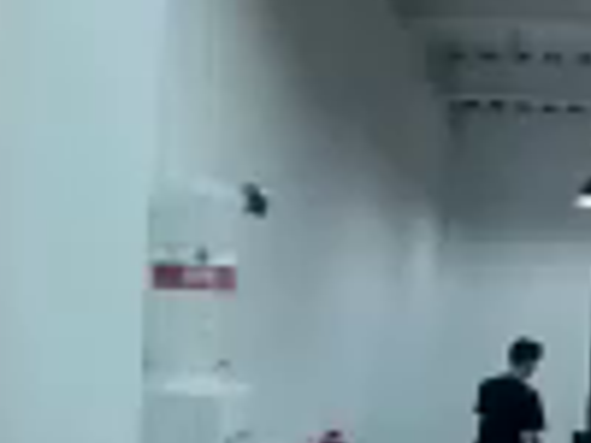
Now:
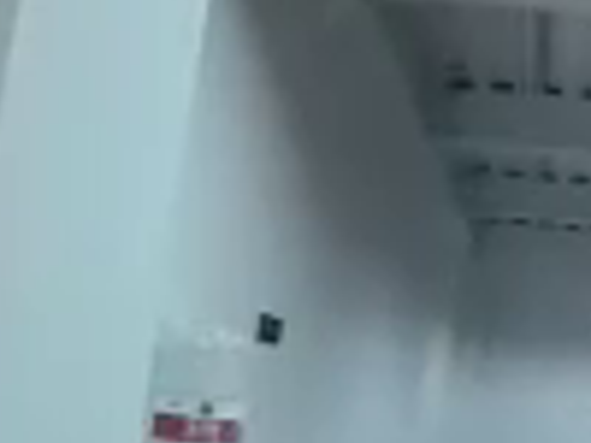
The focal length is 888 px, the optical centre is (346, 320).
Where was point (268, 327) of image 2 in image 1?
[256, 198]
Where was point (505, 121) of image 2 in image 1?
[474, 0]
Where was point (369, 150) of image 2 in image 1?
[342, 32]
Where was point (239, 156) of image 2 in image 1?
[215, 33]
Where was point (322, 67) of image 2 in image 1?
out of view
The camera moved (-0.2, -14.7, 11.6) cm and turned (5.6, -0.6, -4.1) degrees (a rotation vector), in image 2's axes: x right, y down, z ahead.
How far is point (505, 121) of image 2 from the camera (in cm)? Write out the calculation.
In image 1: (474, 0)
Lens distortion: too large to triangulate
Depth by eye: about 452.4 cm
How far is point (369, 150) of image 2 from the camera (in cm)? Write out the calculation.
In image 1: (342, 32)
Lens distortion: too large to triangulate
Depth by eye: about 364.3 cm
